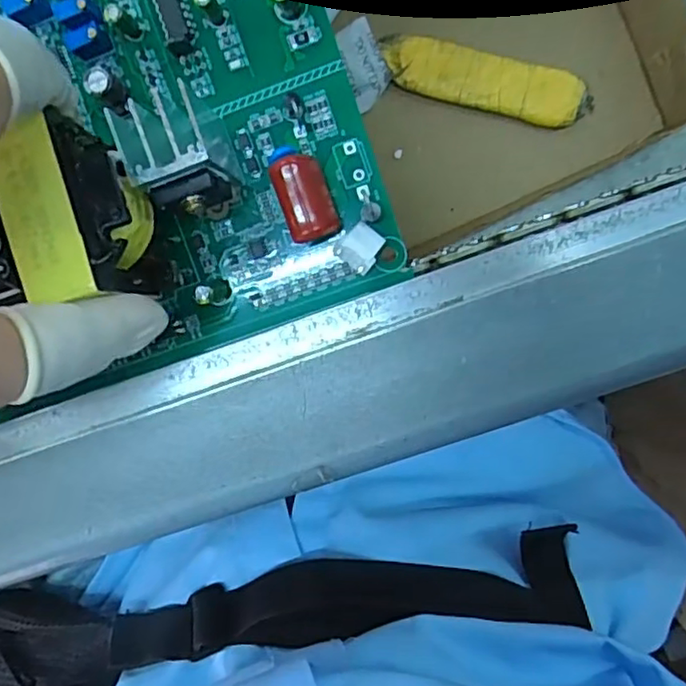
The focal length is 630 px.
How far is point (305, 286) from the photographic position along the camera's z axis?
7.27 inches

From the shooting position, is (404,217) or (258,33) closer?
(258,33)

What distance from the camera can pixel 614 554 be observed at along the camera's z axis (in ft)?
1.046

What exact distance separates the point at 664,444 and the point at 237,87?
680mm

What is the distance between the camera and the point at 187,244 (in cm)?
18.6

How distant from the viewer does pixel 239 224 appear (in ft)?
0.605

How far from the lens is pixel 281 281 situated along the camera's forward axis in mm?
185

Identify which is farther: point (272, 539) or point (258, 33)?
point (272, 539)

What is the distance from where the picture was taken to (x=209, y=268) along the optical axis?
0.610ft

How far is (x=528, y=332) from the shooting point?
17.0 cm

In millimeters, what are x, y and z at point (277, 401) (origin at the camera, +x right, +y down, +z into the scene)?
(-18, 17, 177)

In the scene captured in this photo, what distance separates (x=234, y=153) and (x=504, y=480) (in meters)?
0.224

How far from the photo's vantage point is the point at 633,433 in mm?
790

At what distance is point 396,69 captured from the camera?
26.6cm

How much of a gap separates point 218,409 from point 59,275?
61mm

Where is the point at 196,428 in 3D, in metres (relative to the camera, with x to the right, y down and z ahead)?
(-0.042, 0.025, 0.181)

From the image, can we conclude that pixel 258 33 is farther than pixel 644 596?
No

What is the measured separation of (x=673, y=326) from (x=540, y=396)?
0.039 meters

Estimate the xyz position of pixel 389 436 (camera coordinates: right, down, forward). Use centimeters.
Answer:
(1.3, 2.6, 17.6)

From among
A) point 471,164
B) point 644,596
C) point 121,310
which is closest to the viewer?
point 121,310

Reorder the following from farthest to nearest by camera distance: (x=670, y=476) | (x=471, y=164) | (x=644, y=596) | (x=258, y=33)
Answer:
(x=670, y=476), (x=644, y=596), (x=471, y=164), (x=258, y=33)

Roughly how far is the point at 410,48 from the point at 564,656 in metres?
0.264

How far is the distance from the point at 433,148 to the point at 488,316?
0.131m
